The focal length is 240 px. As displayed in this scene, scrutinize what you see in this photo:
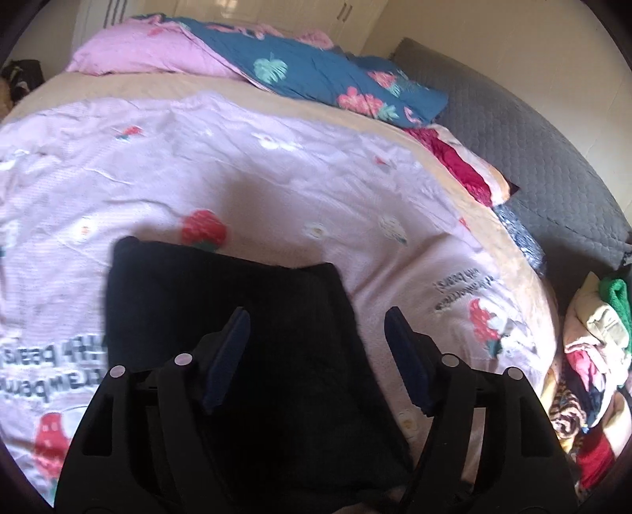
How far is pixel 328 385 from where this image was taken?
0.18 metres

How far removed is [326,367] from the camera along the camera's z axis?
0.609 feet

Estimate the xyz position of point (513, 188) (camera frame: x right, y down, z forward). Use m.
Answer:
(1.013, -0.328, 0.911)

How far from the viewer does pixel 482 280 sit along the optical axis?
1.365 feet

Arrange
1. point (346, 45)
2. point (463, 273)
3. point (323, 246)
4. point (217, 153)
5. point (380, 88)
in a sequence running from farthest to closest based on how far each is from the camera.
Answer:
point (346, 45) > point (380, 88) > point (463, 273) > point (217, 153) > point (323, 246)

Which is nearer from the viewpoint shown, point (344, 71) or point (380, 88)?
point (344, 71)

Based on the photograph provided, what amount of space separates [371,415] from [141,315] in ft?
0.67

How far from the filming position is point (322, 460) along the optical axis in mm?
135

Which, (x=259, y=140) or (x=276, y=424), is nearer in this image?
(x=276, y=424)

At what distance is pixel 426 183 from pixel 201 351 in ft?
2.08

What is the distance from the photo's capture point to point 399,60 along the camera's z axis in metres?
1.37

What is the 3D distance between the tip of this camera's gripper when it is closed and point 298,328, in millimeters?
74

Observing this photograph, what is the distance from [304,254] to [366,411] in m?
0.19

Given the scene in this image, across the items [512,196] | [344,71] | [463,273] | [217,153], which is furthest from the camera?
[512,196]

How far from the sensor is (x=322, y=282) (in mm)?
242

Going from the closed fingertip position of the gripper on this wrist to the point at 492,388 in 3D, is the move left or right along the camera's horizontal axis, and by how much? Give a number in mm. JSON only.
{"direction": "right", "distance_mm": 62}

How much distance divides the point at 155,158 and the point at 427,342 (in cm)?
38.8

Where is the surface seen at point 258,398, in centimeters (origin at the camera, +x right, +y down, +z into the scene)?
(-4.2, 10.8, 15.3)

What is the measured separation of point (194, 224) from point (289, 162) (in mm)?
213

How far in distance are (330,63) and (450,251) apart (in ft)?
2.46

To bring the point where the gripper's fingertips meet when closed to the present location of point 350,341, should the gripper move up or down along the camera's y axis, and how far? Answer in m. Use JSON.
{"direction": "down", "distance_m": 0.048}

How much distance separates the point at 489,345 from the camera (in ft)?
1.02

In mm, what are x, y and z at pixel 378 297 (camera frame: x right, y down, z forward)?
(77, 55, 287)

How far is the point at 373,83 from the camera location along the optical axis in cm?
77.4

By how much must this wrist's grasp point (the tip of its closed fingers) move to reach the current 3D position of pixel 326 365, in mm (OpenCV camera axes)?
(10, 60, 56)

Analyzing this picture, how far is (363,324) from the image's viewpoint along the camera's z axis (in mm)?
256

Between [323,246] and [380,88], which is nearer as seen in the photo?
[323,246]
